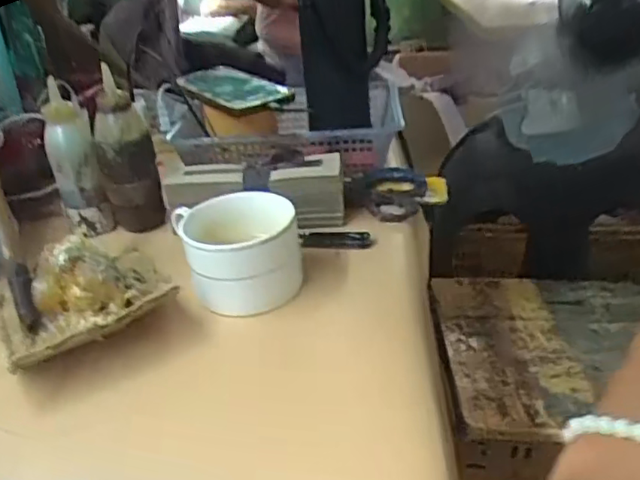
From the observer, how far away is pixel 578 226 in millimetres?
941

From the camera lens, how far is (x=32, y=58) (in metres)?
0.74

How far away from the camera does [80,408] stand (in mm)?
373

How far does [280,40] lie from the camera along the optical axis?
173.2cm

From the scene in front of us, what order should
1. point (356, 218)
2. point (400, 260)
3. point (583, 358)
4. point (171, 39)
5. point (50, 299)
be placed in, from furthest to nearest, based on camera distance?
point (171, 39) → point (583, 358) → point (356, 218) → point (400, 260) → point (50, 299)

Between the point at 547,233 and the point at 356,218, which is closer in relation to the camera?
the point at 356,218

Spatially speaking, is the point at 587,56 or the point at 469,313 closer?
the point at 587,56

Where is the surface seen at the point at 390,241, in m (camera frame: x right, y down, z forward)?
(0.060, 0.002, 0.506)

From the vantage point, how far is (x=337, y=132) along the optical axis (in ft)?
1.91

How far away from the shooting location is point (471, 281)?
726 mm

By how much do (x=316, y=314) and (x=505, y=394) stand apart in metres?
0.21

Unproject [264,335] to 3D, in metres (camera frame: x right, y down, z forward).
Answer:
(-0.041, 0.071, 0.439)

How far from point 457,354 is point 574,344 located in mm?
127

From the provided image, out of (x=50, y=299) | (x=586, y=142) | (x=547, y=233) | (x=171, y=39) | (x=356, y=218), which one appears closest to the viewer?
(x=50, y=299)

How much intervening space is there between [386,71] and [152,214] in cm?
106.9

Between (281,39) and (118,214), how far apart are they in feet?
4.28

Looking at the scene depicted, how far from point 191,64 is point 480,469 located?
116.2 cm

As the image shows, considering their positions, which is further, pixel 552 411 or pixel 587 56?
pixel 587 56

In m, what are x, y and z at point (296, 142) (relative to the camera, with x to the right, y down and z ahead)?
(-0.024, -0.099, 0.600)

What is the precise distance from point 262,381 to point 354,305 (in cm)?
9.5

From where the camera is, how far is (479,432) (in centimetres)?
51.6

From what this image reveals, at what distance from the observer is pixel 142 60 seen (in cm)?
143.3

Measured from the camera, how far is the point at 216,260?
0.41m
